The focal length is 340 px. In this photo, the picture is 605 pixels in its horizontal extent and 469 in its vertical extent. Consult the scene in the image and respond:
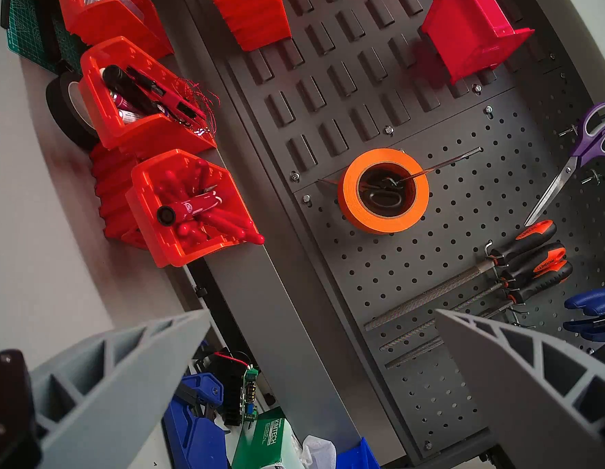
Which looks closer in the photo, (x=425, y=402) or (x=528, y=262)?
(x=528, y=262)

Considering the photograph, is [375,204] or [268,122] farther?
[268,122]

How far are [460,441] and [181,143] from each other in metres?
0.592

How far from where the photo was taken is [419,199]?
0.429m

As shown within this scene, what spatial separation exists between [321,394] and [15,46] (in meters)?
0.604

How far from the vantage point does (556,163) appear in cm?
45.1

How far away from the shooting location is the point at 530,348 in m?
0.071

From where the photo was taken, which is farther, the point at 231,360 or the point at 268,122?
the point at 268,122

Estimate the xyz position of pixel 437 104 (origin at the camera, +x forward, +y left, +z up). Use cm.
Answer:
(46.2, -19.6, 19.1)

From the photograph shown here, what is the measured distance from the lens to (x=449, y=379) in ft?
1.546

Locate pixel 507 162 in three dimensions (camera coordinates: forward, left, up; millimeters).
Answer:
(458, -304, 107)

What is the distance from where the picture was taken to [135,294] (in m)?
0.407

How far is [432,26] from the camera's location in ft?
1.393

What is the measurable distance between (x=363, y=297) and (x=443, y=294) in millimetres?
116

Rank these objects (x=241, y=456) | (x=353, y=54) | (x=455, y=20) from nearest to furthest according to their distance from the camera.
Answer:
(x=455, y=20) < (x=241, y=456) < (x=353, y=54)

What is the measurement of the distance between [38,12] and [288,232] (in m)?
0.507

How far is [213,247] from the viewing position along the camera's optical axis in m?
0.311

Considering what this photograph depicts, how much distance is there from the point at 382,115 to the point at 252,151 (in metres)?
0.198

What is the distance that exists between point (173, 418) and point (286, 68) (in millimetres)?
473

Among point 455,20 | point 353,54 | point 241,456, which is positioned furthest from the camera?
point 353,54

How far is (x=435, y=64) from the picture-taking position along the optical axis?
0.461m

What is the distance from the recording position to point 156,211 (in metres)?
0.307

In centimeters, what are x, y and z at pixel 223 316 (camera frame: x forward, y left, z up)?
(57.0, 13.5, -14.0)
